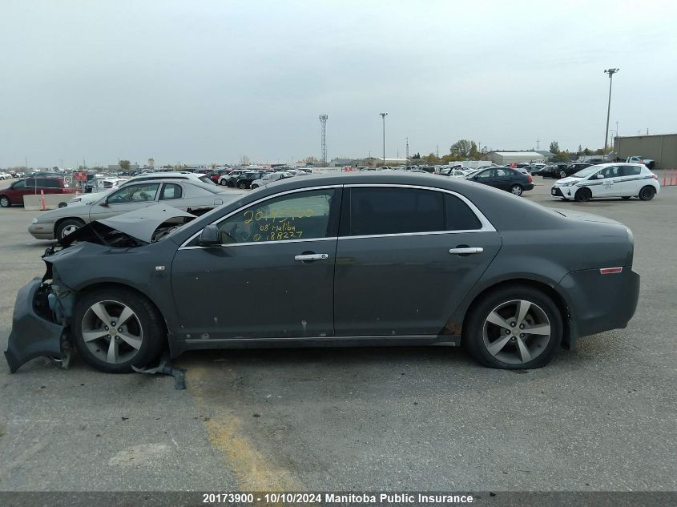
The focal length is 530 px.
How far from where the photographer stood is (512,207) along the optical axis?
14.1 feet

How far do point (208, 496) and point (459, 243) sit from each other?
2.52 meters

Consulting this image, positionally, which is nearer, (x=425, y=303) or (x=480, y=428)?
(x=480, y=428)

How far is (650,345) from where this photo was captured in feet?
15.8

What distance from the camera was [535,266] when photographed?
4102 mm

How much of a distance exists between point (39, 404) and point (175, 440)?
48.9 inches

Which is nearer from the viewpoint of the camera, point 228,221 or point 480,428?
point 480,428

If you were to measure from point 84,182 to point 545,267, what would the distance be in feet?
121

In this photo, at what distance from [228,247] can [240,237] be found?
14 cm

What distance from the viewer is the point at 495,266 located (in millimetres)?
4086

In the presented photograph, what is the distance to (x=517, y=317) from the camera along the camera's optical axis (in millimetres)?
4203

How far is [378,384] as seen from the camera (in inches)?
160

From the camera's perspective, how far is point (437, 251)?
4090 millimetres

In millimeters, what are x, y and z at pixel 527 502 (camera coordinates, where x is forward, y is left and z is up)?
(2689, -965, -1272)

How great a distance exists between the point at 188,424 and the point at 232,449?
477 millimetres

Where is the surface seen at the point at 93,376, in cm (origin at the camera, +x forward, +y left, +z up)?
(427, 199, -100)

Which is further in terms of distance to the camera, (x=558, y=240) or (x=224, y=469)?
(x=558, y=240)

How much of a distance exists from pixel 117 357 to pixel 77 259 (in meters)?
0.85

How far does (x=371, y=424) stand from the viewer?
3.47m

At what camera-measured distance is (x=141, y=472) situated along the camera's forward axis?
2.99m

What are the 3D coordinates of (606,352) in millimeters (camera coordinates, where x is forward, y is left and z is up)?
(4676, -2382, -875)
